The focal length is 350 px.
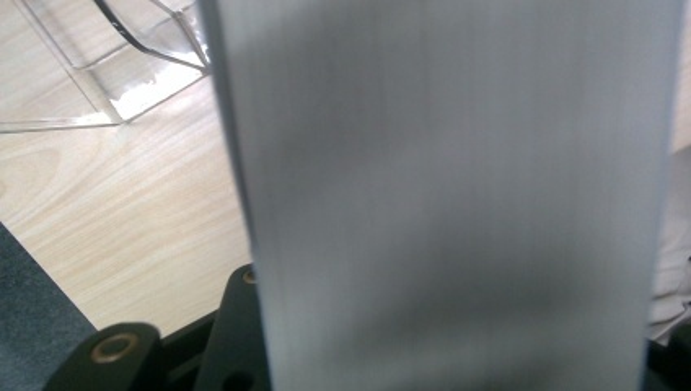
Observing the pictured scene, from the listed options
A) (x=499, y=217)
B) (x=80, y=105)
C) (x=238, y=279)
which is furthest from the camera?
(x=80, y=105)

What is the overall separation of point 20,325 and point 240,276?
1230mm

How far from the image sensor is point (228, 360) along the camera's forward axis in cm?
6.1

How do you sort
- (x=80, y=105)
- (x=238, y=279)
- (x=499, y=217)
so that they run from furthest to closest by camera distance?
(x=80, y=105), (x=238, y=279), (x=499, y=217)

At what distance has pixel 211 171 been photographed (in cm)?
28.5

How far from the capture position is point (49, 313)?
930mm

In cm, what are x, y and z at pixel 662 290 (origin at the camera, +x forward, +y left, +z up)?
(35.9, -32.6, -9.8)

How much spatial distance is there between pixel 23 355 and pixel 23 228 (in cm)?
100.4

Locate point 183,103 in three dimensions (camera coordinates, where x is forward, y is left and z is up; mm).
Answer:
(270, 124, 70)

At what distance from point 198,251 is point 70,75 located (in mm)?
161

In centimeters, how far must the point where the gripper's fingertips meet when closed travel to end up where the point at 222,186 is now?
20.8

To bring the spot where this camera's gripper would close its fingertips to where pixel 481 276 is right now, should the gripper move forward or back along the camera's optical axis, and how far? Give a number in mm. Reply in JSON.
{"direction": "back", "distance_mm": 57}

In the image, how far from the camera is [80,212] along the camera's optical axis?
28.0 cm

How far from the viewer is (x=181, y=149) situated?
0.278 metres

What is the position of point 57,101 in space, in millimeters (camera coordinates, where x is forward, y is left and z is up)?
(260, 213, 69)

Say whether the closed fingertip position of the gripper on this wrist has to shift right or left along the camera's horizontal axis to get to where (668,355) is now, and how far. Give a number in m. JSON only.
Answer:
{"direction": "right", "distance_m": 0.048}

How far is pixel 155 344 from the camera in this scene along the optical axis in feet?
0.213

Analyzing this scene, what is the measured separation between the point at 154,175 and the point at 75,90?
81 millimetres

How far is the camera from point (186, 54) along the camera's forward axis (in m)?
0.262

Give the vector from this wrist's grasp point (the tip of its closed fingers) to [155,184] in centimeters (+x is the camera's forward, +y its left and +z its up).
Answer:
(16.9, 16.2, 1.5)

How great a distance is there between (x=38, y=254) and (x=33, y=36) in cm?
16.7

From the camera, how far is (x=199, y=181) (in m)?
0.285

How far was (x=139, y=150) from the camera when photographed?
275mm

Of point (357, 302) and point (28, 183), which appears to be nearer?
point (357, 302)

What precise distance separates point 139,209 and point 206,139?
0.080 metres

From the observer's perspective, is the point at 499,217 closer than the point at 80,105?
Yes
